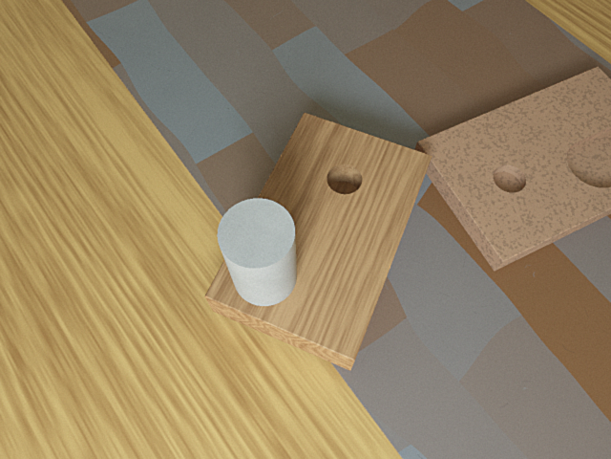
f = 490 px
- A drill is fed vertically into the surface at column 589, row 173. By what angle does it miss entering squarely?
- approximately 0°
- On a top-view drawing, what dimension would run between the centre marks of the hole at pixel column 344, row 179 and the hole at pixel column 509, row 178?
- approximately 10.1 cm
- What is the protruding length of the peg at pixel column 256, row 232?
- approximately 5.1 cm
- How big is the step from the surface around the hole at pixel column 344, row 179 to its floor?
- approximately 1.9 cm
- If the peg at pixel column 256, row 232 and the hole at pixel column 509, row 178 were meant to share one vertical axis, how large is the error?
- approximately 15.9 cm
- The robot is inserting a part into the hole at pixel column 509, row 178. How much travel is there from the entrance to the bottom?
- approximately 0.7 cm
